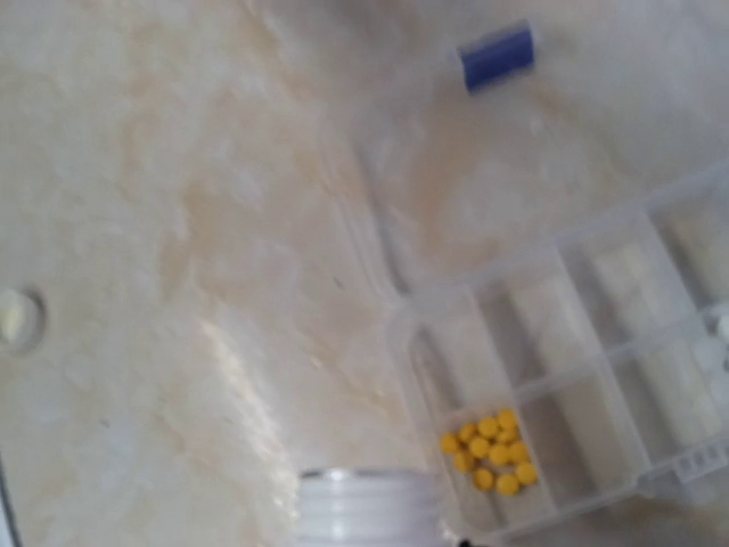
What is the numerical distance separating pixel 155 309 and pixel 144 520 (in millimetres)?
75

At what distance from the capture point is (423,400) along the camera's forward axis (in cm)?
16.5

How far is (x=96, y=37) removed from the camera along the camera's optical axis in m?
0.28

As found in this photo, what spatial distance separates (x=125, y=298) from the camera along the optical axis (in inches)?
8.40

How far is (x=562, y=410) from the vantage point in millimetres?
151

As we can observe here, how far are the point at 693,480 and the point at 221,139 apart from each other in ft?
0.65

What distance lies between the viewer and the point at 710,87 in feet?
0.54

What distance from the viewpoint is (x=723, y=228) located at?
0.15 meters

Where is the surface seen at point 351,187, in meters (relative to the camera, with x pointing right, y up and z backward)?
(-0.003, 0.029, -0.195)

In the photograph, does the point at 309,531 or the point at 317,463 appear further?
the point at 317,463

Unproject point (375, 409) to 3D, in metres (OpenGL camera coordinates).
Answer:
(0.005, -0.040, -0.169)

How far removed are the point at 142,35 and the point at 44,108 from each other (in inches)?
2.57

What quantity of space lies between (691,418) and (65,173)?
263 mm

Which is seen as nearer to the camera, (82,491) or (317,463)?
(317,463)

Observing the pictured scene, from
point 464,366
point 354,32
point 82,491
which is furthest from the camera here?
point 354,32

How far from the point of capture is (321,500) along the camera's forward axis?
82 millimetres

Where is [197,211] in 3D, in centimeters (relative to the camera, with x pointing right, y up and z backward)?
(-6.1, 2.4, -21.5)

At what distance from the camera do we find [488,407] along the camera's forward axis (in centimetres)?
15.8

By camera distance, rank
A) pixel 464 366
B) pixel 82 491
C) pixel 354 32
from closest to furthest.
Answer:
pixel 464 366
pixel 82 491
pixel 354 32

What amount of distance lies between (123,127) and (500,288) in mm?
180

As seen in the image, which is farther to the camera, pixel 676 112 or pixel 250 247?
pixel 250 247

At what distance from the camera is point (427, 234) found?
18.1 centimetres
